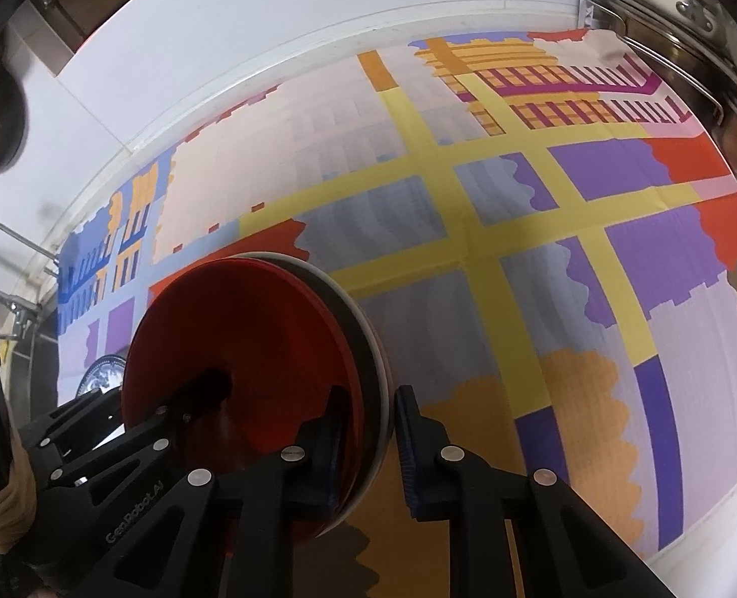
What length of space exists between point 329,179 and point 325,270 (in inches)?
3.26

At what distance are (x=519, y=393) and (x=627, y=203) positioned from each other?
16.9cm

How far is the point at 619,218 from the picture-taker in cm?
16.3

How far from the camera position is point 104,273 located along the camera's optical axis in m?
0.296

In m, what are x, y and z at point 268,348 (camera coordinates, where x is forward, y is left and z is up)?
(0.150, 0.050, -0.025)

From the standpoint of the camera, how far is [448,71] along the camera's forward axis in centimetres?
26.0

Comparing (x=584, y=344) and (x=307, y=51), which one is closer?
(x=584, y=344)

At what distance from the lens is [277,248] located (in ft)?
0.727

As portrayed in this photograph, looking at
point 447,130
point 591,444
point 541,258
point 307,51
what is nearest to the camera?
point 591,444

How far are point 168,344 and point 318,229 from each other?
0.427 feet

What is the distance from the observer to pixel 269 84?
30.6 centimetres

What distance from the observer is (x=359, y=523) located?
0.140 metres

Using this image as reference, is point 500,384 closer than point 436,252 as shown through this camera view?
Yes

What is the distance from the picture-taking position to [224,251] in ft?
0.777

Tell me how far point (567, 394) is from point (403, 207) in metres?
0.158

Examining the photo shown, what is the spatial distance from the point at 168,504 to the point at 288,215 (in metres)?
0.214

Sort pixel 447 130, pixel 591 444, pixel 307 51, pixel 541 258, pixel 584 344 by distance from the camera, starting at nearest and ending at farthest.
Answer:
1. pixel 591 444
2. pixel 584 344
3. pixel 541 258
4. pixel 447 130
5. pixel 307 51

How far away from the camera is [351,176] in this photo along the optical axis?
23.0cm

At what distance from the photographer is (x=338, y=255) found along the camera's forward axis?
20.5cm

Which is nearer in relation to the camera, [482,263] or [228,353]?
[228,353]

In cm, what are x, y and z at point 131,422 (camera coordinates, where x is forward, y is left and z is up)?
(11.0, 11.7, -5.9)

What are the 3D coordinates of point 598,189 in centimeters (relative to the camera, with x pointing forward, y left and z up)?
(17.5, -17.1, 8.4)

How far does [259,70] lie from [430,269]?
334mm
